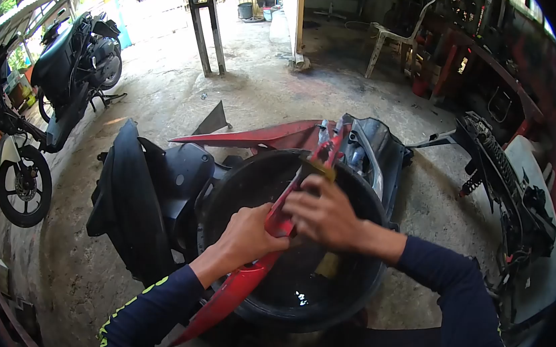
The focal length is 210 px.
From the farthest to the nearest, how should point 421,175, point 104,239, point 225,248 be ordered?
point 421,175, point 104,239, point 225,248

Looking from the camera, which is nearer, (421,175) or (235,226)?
(235,226)

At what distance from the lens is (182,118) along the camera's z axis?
3.459ft

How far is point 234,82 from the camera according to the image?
1229 mm

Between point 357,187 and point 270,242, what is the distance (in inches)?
13.44

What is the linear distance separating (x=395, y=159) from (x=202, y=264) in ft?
2.734

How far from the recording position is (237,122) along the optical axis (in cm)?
103.1

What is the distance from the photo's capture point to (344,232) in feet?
0.989

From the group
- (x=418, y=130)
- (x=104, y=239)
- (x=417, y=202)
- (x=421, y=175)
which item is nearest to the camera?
(x=104, y=239)

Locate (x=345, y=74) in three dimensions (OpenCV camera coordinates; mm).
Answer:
(530, -758, 1402)

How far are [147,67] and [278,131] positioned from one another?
6.509ft

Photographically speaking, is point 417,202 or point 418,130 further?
point 418,130

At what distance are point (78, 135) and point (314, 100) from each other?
5.931 feet

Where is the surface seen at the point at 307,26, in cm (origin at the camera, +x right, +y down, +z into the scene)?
(37.4, -172.2, 195.0)

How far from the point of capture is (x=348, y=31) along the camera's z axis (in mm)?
1981

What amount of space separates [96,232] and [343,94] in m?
1.428

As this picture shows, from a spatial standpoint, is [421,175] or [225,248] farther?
[421,175]

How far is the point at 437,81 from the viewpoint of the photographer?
1.153 m

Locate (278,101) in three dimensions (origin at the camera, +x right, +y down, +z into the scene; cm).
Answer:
(0.3, -42.3, 116.3)

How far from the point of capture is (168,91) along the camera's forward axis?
4.133 ft

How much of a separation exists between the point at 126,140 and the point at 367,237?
21.92 inches

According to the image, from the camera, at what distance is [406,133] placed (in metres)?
1.040

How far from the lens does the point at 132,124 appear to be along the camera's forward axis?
1.389 ft
